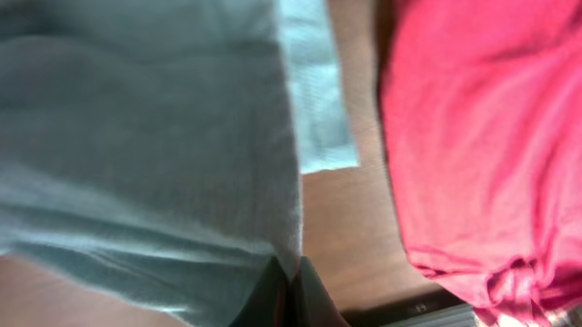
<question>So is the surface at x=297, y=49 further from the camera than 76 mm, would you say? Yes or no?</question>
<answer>Yes</answer>
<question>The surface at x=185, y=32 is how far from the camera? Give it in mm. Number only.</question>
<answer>153</answer>
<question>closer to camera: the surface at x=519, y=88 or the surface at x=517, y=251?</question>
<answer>surface at x=519, y=88</answer>
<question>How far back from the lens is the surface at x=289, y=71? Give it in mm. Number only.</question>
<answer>162</answer>
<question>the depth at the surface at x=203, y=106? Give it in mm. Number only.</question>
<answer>175</answer>
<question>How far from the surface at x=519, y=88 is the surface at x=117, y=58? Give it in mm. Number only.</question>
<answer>235</answer>
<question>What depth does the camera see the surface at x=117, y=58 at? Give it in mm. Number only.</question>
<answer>160</answer>
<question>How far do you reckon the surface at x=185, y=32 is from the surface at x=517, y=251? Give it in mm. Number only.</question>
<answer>343</answer>
